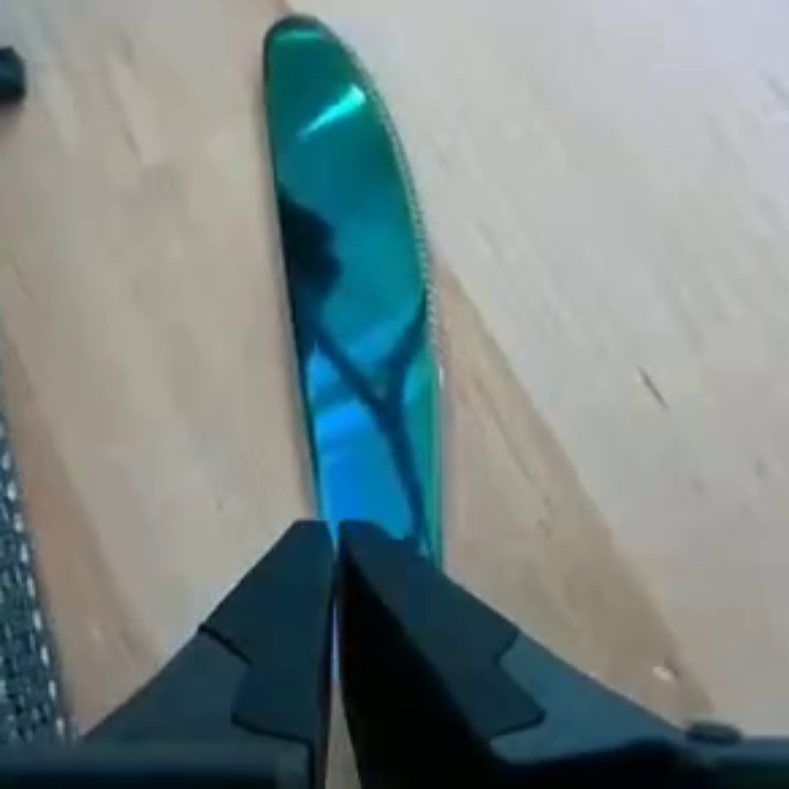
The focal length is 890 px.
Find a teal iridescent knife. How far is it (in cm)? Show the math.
Pixel: (342, 188)
Endpoints: (288, 298), (425, 281)
Apparent size = √((425 - 288)² + (298 - 281)²) = 138 px
True size ≈ 2.1 cm
Distance from the camera = focal length · true size / apparent size = 890 · 2.1 / 138 = 13.5 cm
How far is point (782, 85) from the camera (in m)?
0.121
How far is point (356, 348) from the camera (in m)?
0.129
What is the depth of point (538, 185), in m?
0.129
